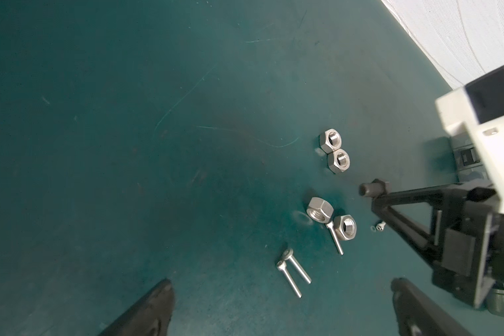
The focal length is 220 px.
Ignoring sideways offset, the bigger nut at (320,209) is ahead of the fingertips along the gripper's pointing direction by 4.2 in.
Only counting the approach direction, the thin silver screw at (287,256) is forward of the fingertip plane by 3.3 in.
The camera is separated from the silver nut at (344,222) by 9.1 in.
For alignment with the silver nut at (344,222), the direction of travel is right.
To be in line with the thin silver screw at (287,256), the fingertips should slide 0.2 in right.
